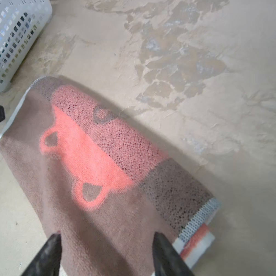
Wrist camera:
closest to cam between the cloth seen at [88, 177] and the spot at [191, 66]? Answer: The cloth seen at [88, 177].
Between the spot at [191, 66] and the cloth seen at [88, 177], how far is it (centimetres)? A rough figure will do. Write numbers in words. Answer: Fifteen centimetres.
Who's closer to the camera, the spot at [116, 16] or the spot at [239, 80]? Answer: The spot at [239, 80].
How far away from the viewer does the spot at [3, 197] sit (centimetres)? A rough figure will do. Write numbers in words. Answer: Twenty-three centimetres.
